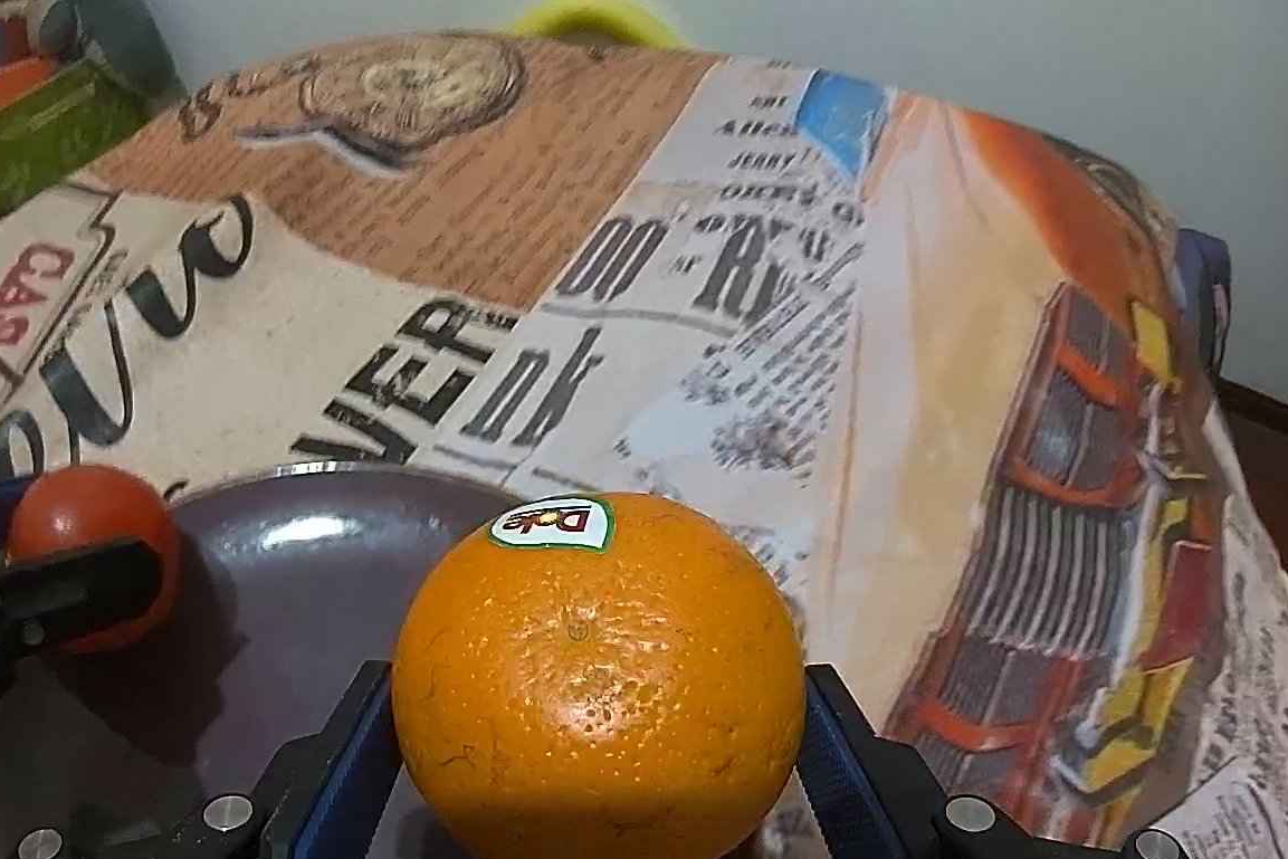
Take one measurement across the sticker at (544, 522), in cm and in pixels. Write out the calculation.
Actual size ≈ 1.9 cm
Edges: (494, 520), (614, 525)
Size in pixels = √((614 - 494)² + (525 - 520)²) = 120 px
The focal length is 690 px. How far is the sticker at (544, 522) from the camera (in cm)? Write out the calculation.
Distance = focal length × actual size / size in pixels = 690 × 1.9 / 120 = 10.9 cm
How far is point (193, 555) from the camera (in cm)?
16.9
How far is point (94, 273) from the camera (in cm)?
26.7
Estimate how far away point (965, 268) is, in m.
0.234
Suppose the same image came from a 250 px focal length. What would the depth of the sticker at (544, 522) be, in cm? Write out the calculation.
Distance = focal length × actual size / size in pixels = 250 × 1.9 / 120 = 4.0 cm
